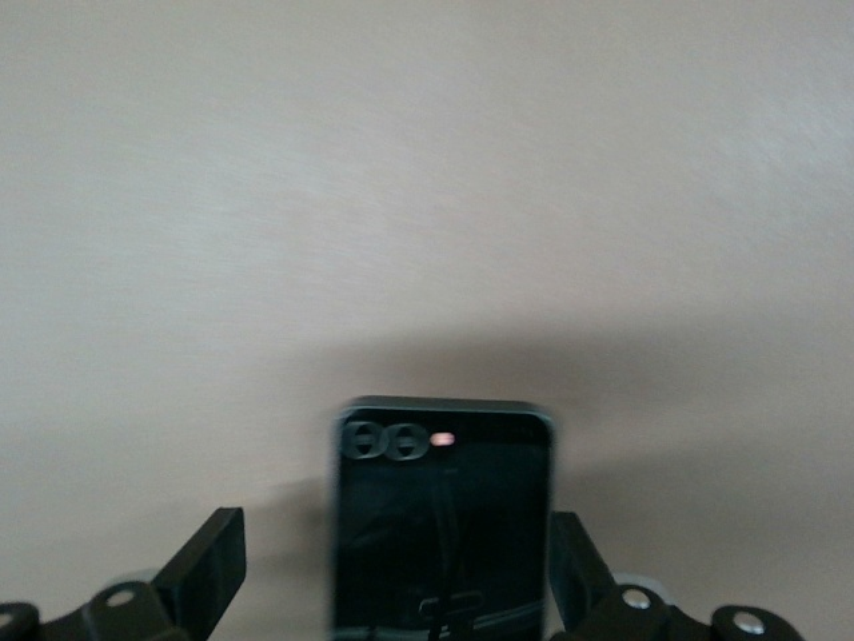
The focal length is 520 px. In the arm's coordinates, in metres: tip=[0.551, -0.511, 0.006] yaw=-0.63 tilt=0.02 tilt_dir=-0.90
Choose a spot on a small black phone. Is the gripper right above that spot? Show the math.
Small black phone: pixel (445, 521)
Going straight down, the gripper lands at: (398, 522)
Error right in the image ≈ 0.015 m
Error up in the image ≈ 0.001 m
Image right, in the arm's axes = (cos(yaw), sin(yaw)) = (cos(-0.63), sin(-0.63)) = (0.808, -0.589)
Image up, in the arm's axes = (-sin(yaw), cos(yaw)) = (0.589, 0.808)
Move = error right × image right + error up × image up = 0.015 × (0.808, -0.589) + 0.001 × (0.589, 0.808) = (0.013, -0.008) m
New position = tip + move = (0.551, -0.511) + (0.013, -0.008) = (0.564, -0.519) m
Length of the move = √(0.013² + (-0.008)²) = 0.015 m
Lined up (within 0.02 m)? 0.015 < 0.02, so yes
